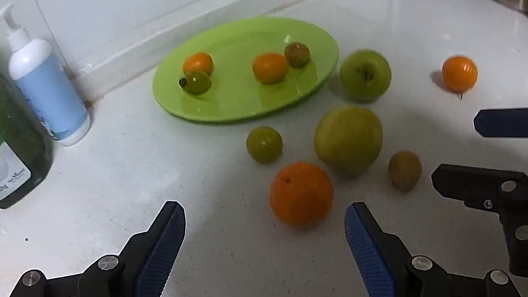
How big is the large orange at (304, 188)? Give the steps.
Actual size ≈ 4.2 cm
Opposite edges: (286, 225), (316, 165)
Size in the image = √((316 - 286)² + (225 - 165)²) = 67 px
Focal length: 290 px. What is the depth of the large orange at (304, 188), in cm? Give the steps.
Distance from the camera = focal length × actual size / size in the image = 290 × 4.2 / 67 = 18.2 cm
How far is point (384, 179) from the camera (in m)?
0.200
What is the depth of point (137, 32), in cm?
36.3
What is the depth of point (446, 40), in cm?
32.9
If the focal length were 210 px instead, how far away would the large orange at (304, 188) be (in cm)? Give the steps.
Distance from the camera = focal length × actual size / size in the image = 210 × 4.2 / 67 = 13.2 cm
